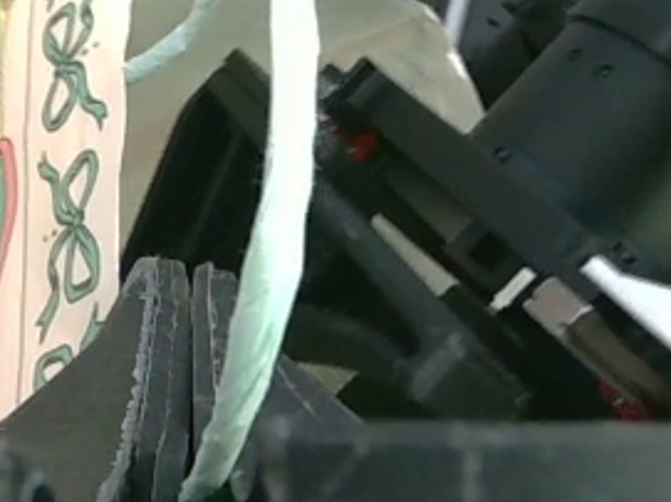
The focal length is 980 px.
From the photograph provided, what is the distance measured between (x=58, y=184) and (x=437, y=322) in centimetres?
7.1

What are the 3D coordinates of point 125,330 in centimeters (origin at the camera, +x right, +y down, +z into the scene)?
(-2.5, 0.9, 11.2)

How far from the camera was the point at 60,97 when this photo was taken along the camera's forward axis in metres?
0.171

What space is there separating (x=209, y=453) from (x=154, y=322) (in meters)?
0.036

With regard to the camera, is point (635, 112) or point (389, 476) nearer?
point (389, 476)

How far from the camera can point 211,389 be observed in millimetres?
95

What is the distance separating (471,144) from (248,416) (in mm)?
106

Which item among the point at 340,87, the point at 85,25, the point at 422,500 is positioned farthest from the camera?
the point at 340,87

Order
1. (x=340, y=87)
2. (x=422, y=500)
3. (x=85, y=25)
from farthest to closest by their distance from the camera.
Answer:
1. (x=340, y=87)
2. (x=85, y=25)
3. (x=422, y=500)

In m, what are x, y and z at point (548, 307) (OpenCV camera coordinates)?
(0.032, 0.008, 0.157)

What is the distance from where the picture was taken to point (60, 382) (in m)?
0.096

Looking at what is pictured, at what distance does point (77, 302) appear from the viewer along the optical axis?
0.154 m

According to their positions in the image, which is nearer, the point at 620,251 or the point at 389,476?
the point at 389,476

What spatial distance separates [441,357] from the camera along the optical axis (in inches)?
5.41

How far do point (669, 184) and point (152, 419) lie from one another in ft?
0.397

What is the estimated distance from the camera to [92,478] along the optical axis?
0.235ft

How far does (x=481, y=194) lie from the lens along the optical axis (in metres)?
0.176

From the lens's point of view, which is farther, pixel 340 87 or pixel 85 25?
pixel 340 87

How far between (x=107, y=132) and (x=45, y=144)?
0.064 feet

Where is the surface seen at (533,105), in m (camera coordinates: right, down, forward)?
(0.038, -0.028, 0.192)

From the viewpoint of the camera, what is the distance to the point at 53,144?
16.9 centimetres

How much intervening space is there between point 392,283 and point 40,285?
0.199 feet

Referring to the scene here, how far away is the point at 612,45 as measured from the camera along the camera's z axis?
7.37 inches
